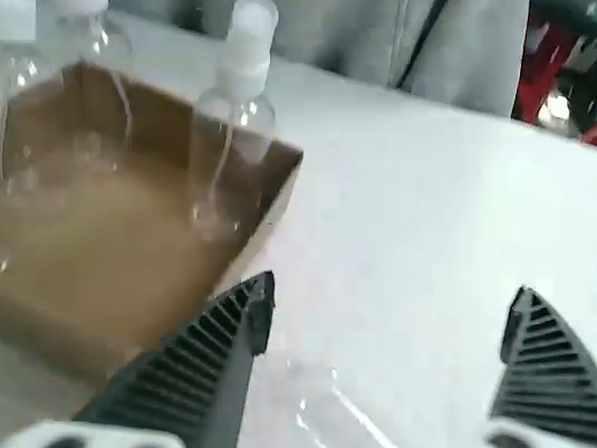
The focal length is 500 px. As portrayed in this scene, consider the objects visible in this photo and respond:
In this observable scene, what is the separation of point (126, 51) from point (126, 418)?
0.25 metres

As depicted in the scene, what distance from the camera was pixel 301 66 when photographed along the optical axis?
46.5 centimetres

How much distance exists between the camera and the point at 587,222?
401 mm

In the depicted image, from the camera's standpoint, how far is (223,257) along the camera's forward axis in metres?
0.30

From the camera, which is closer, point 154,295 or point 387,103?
point 154,295

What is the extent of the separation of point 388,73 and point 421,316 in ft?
0.76

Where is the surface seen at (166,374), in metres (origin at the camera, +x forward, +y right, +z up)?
(0.093, -0.024, -0.027)

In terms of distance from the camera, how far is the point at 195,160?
0.882ft

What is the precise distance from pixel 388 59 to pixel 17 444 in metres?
0.41

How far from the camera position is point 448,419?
0.874ft

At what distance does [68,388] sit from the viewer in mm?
239

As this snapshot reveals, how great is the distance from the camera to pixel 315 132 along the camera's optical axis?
1.324 feet

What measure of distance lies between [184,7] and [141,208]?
221 millimetres

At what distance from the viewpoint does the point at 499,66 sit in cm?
42.3

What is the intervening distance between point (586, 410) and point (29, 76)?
0.816 feet

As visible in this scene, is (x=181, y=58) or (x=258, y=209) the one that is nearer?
(x=258, y=209)

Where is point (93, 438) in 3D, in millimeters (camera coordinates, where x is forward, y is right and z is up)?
(73, -29, -30)

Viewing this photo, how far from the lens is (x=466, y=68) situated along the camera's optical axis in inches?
16.72

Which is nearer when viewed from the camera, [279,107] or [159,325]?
[159,325]

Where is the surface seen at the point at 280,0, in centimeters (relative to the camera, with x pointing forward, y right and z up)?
(40.5, -1.4, 18.1)

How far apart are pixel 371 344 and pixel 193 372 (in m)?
0.20
